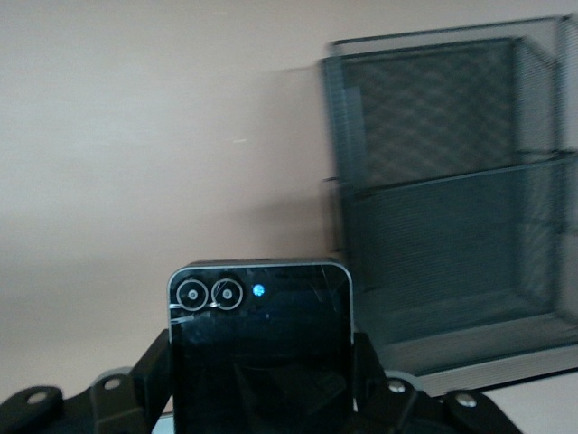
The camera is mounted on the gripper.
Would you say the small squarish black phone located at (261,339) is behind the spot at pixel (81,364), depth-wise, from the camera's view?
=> No
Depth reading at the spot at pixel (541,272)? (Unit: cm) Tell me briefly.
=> 42.8 centimetres from the camera.
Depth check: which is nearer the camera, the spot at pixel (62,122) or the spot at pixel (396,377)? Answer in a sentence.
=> I'd say the spot at pixel (396,377).
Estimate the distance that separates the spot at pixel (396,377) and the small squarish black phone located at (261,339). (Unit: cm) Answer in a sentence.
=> I'd say 5.4 centimetres.
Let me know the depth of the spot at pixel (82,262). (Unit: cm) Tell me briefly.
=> Roughly 40.7 centimetres.
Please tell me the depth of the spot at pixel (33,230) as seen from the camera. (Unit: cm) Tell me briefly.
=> Around 39.4 centimetres.
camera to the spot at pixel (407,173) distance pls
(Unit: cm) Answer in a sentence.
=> I'd estimate 42.7 centimetres.
